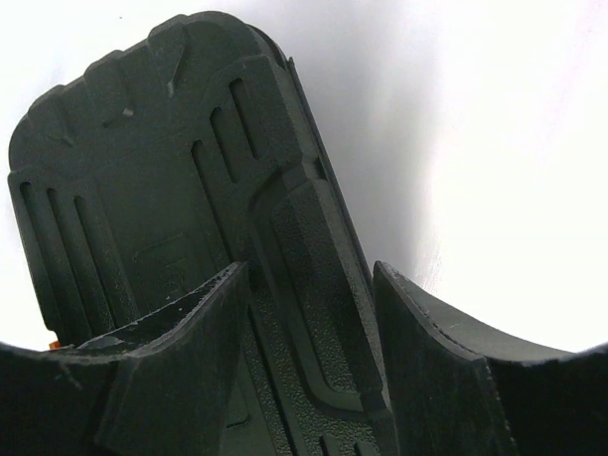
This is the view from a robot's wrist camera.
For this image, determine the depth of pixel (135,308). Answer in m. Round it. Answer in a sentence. In camera coordinates, pixel (135,308) has a depth of 0.16 metres.
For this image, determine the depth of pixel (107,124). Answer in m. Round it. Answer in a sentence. In camera coordinates, pixel (107,124) has a depth of 0.16 metres.
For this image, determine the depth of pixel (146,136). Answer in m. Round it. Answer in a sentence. In camera coordinates, pixel (146,136) has a depth of 0.16 metres.
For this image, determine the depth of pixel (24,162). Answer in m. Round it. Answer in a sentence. In camera coordinates, pixel (24,162) has a depth of 0.18 metres.
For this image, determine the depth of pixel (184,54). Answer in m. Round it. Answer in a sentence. In camera coordinates, pixel (184,54) has a depth of 0.15 metres.
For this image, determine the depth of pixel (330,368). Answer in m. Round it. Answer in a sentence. In camera coordinates, pixel (330,368) has a depth of 0.13 metres.
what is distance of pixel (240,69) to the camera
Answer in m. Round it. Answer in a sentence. Seen from the camera, pixel (240,69) lies at a depth of 0.14 metres.
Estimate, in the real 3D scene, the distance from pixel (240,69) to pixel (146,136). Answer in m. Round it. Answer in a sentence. Pixel (240,69) and pixel (146,136) sit about 0.05 metres from each other.
